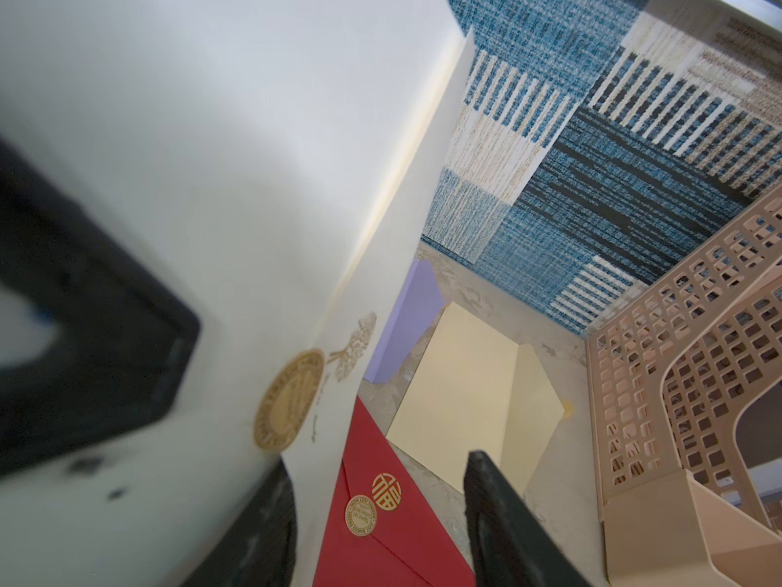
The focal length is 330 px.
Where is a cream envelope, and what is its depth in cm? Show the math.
Location: (479, 400)
Endpoints: (414, 375), (546, 443)
Size in pixels = √((546 − 414)² + (443 − 375)²) = 148 px
Physical size ≈ 16.3 cm
Depth = focal length × physical size / size in pixels = 330 × 16.3 / 148 = 36.3 cm
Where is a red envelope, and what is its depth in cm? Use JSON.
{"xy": [407, 553], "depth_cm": 24.7}
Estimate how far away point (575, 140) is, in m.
0.439
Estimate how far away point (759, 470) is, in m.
0.327
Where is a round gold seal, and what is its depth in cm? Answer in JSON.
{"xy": [358, 510], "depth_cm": 25.4}
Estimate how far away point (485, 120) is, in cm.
46.5
